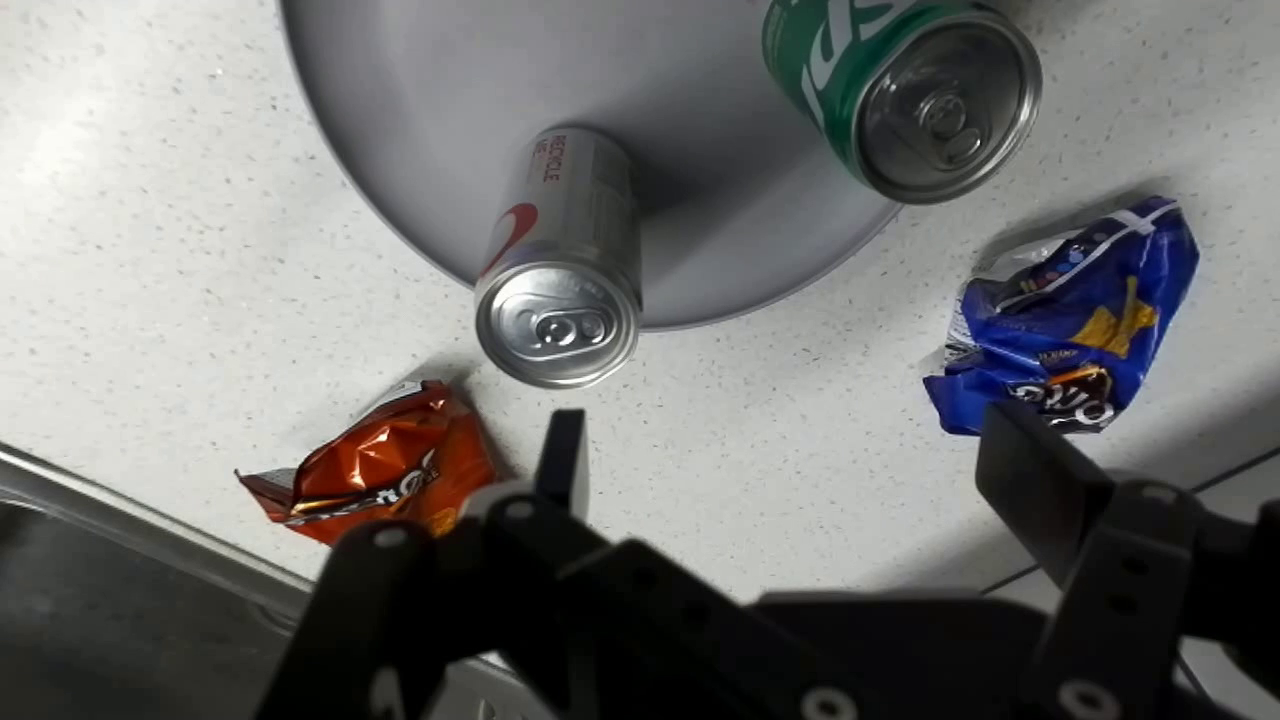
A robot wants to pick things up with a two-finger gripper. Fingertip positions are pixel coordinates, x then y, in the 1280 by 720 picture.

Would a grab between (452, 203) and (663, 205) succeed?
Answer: No

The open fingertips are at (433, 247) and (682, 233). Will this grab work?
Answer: Yes

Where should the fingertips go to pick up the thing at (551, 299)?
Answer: [[451, 269], [667, 289]]

